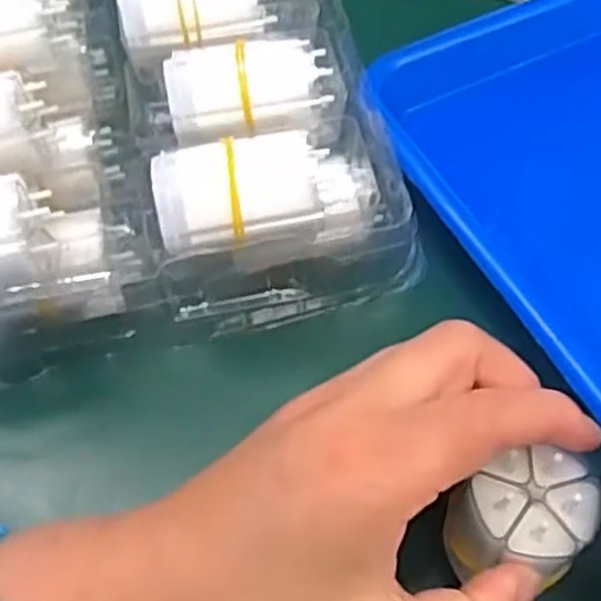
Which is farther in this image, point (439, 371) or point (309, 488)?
point (439, 371)

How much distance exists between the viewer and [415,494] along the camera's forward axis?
213 mm

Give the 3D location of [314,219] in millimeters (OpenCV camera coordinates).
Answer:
(5, -29, 289)

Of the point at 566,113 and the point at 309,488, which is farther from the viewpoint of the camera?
the point at 566,113

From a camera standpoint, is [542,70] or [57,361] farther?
[542,70]

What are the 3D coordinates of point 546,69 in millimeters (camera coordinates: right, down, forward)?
(127, -119, 408)

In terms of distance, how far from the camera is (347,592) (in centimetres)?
21.2

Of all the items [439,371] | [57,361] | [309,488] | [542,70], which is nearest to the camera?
[309,488]

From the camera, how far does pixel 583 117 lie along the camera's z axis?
422 millimetres

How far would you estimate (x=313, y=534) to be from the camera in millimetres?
210

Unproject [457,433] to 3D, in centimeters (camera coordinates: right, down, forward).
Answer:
(4.3, 3.6, 21.9)

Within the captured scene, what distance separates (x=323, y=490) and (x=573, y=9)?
30.7cm

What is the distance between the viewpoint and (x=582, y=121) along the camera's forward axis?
1.382 ft

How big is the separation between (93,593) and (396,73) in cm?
25.5

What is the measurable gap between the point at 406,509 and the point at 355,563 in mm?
19

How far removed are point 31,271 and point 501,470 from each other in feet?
0.560

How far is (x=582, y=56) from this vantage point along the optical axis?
0.415 metres

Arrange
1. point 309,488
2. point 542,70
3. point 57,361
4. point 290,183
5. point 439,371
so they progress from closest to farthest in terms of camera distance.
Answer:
point 309,488 < point 439,371 < point 290,183 < point 57,361 < point 542,70

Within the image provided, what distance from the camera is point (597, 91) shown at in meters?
0.422

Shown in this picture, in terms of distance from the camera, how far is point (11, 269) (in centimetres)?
27.7

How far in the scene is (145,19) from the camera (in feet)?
1.092

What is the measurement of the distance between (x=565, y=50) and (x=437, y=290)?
159mm

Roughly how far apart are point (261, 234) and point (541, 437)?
0.390 ft
